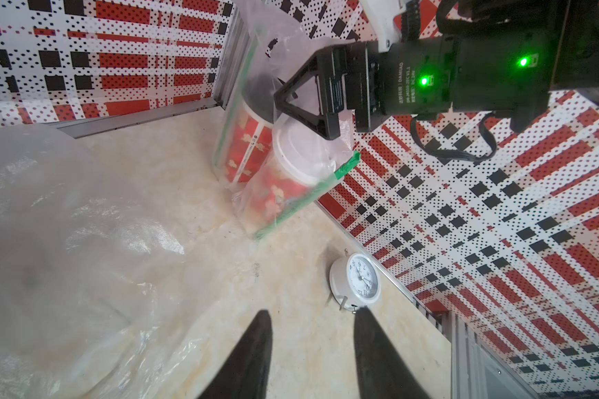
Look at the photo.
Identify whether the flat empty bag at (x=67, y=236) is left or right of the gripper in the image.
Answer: left
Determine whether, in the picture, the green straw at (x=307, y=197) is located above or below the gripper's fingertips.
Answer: above
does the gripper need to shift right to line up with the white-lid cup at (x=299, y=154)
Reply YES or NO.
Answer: NO
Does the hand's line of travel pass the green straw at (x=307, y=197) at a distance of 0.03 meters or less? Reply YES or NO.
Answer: NO
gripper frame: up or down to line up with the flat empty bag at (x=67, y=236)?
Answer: down
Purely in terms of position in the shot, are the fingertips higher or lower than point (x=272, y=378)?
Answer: higher
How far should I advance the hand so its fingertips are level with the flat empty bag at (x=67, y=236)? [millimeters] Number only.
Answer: 149
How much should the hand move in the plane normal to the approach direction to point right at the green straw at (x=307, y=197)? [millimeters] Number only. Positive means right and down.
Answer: [-6, 57]
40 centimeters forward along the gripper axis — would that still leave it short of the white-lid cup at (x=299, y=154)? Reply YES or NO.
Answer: NO
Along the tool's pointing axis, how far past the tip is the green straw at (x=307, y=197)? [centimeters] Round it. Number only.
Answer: 20
